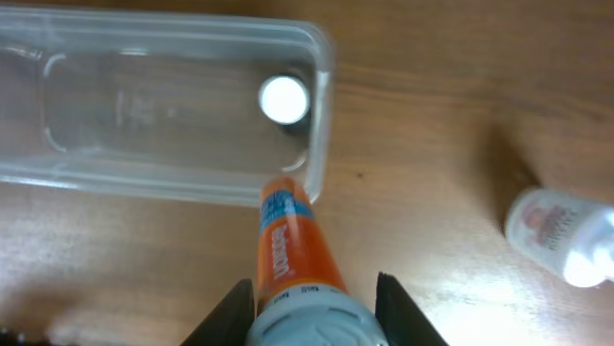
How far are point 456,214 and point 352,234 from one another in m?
0.106

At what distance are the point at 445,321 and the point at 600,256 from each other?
16.8 cm

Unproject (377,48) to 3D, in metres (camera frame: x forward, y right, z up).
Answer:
(0.332, 0.068, 0.119)

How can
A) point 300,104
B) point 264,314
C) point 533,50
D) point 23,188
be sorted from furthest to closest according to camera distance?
1. point 23,188
2. point 533,50
3. point 300,104
4. point 264,314

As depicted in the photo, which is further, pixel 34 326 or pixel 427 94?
pixel 34 326

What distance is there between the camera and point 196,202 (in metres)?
0.366

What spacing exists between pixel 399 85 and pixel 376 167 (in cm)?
8.1

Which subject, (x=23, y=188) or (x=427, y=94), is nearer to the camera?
(x=427, y=94)

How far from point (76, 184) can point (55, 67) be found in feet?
0.411

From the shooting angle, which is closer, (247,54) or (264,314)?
(264,314)

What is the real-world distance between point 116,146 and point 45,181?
0.095 m

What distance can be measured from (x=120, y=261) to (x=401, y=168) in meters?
0.321

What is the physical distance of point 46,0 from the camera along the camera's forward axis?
0.350 metres

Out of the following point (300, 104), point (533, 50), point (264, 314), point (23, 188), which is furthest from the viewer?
point (23, 188)

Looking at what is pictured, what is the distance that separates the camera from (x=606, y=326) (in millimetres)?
350

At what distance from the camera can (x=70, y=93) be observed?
0.360 m

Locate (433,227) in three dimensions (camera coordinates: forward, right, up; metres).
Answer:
(0.351, 0.127, -0.055)

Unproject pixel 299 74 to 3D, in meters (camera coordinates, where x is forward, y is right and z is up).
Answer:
(0.341, -0.008, 0.097)

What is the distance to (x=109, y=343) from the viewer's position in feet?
1.301

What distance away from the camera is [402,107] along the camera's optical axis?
0.337 m

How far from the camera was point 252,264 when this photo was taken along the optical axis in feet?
1.224

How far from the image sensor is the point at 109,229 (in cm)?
37.7

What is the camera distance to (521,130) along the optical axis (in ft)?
1.090
